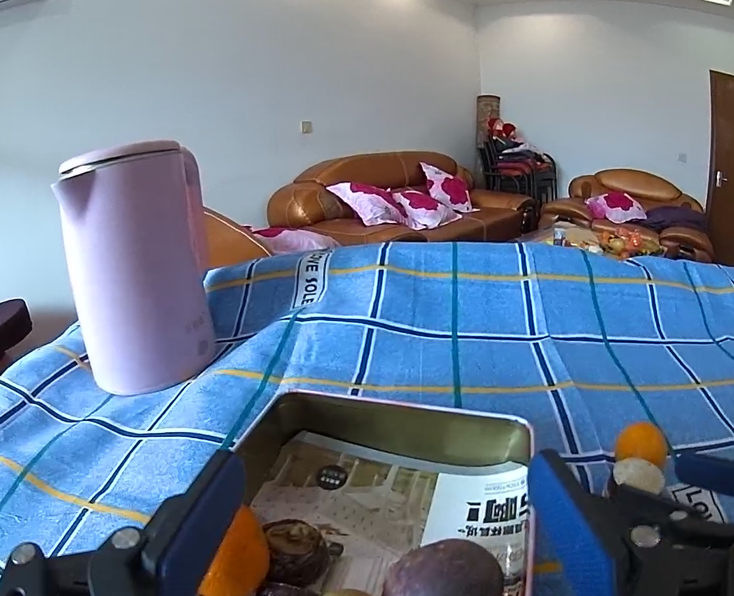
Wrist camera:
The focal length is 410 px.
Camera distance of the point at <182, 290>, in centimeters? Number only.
33.6
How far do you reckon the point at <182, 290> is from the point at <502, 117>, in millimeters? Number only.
4560
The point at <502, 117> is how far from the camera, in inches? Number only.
159.5
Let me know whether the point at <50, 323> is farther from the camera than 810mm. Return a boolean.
True
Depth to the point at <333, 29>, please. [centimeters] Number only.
256.8
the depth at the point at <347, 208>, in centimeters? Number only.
241.2
